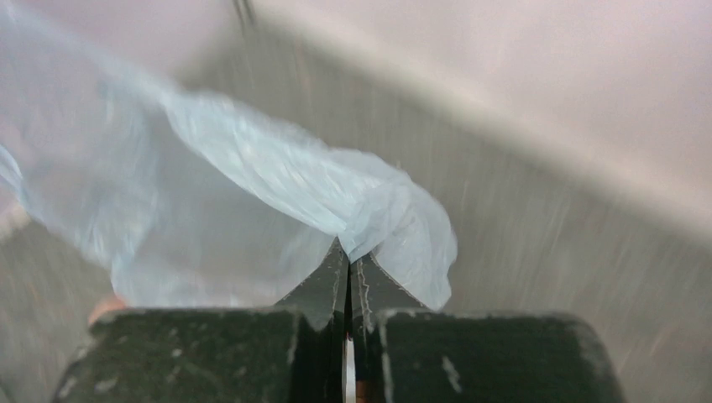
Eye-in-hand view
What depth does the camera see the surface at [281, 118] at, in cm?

The surface at [281, 118] sits 67.8 cm from the camera.

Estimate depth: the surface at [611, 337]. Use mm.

In this image, the depth of the surface at [611, 337] is roughly 440 mm.

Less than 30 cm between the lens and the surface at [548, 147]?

No.

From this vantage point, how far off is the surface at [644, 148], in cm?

The estimated depth of the surface at [644, 148] from the camera is 43.3 cm.

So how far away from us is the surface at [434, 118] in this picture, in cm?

The depth of the surface at [434, 118] is 63.2 cm.

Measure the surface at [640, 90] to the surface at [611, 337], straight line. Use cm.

The Euclidean distance from the surface at [640, 90] to the surface at [611, 337] measures 29.1 cm.

